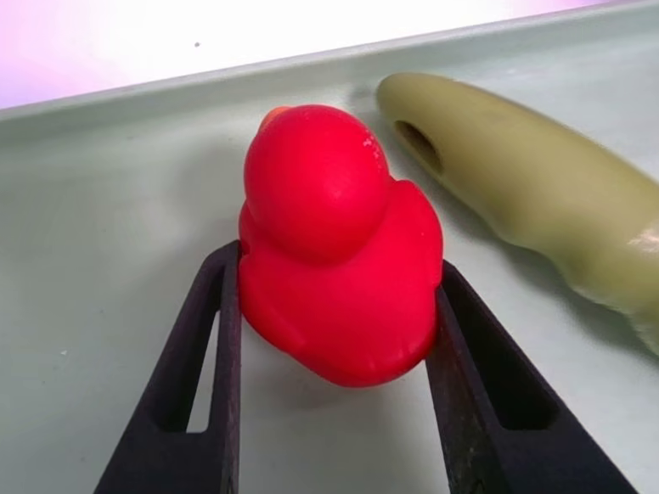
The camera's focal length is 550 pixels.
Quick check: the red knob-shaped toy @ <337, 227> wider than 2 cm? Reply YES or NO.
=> YES
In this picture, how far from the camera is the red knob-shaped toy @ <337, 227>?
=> Depth: 4 in.
